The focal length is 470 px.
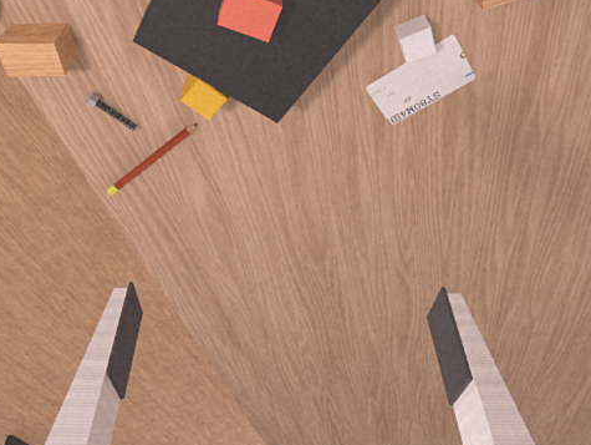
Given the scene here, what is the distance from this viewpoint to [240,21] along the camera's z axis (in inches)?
12.11

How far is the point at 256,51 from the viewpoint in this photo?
0.347 metres

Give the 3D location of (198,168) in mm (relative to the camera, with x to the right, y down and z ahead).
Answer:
(-106, -59, 503)

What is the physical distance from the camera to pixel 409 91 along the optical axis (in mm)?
446

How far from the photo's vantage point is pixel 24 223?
4.801 feet

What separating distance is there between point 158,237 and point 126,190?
8.6 cm

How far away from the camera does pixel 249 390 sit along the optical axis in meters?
0.928

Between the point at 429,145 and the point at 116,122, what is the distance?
0.321 m

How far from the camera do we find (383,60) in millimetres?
421

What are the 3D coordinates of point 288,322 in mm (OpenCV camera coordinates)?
(-13, 156, 745)

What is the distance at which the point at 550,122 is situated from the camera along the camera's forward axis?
1.586 ft

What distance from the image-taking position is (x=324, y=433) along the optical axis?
43.74 inches
